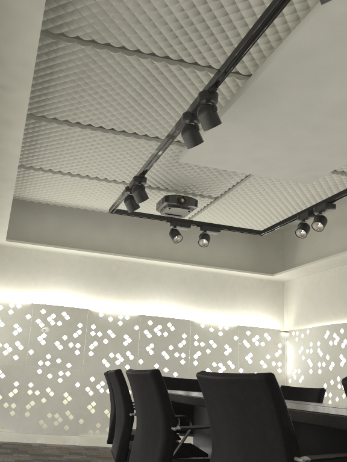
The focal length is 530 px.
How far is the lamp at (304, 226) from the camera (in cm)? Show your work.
Endpoints: (309, 210), (300, 238)
True span ≈ 23.2 cm
Apparent span = sqrt((309 - 300)^2 + (238 - 210)^2) = 29 px
Distance = focal length * true span / apparent span = 530 * 23.2 / 29 = 424.0 cm
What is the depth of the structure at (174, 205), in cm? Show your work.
Endpoints: (157, 203), (196, 208)
True span ≈ 37.9 cm
Apparent span = sqrt((196 - 157)^2 + (208 - 203)^2) = 39 px
Distance = focal length * true span / apparent span = 530 * 37.9 / 39 = 515.1 cm
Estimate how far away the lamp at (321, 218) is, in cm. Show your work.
Endpoints: (331, 202), (315, 230)
True span ≈ 24.3 cm
Apparent span = sqrt((331 - 315)^2 + (230 - 202)^2) = 32 px
Distance = focal length * true span / apparent span = 530 * 24.3 / 32 = 402.5 cm
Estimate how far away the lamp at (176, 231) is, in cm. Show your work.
Endpoints: (177, 221), (177, 243)
True span ≈ 19.0 cm
Apparent span = 243 - 221 = 22 px
Distance = focal length * true span / apparent span = 530 * 19.0 / 22 = 457.7 cm
